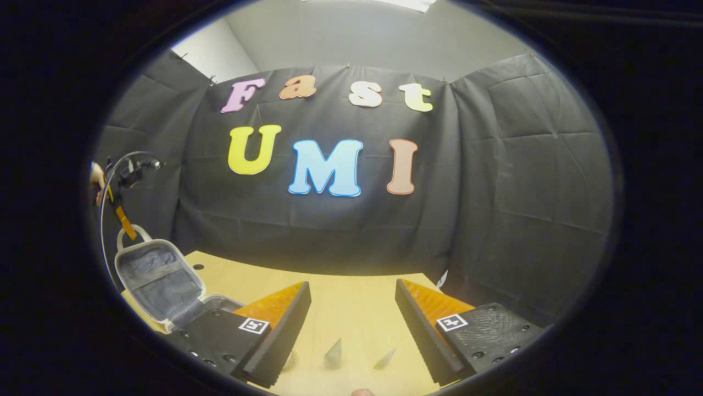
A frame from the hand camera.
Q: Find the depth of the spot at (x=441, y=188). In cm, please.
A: Approximately 82.8 cm.
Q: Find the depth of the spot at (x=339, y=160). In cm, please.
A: Approximately 81.0 cm.
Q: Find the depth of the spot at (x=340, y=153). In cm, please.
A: Approximately 80.8 cm.
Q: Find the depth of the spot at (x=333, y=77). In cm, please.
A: Approximately 79.3 cm.
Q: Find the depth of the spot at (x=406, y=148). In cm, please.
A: Approximately 82.4 cm.
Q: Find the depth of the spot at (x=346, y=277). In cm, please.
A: Approximately 67.5 cm.
